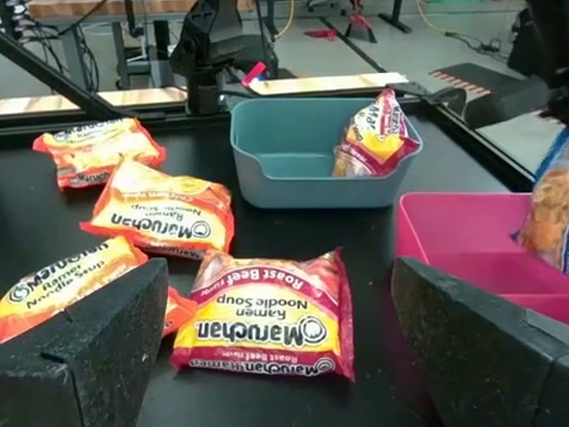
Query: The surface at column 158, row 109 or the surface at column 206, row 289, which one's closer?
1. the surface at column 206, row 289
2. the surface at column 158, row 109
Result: 1
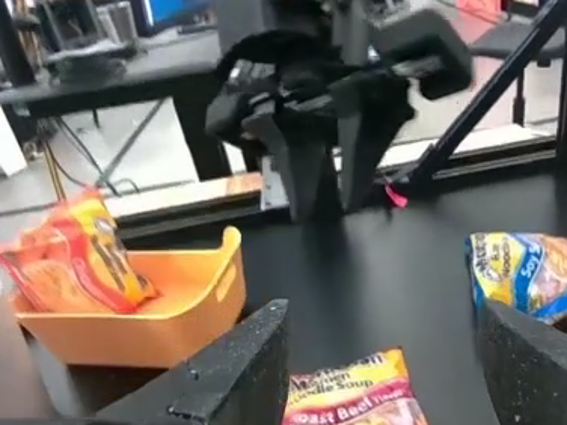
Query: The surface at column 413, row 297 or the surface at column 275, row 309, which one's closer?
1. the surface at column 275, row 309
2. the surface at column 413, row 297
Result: 1
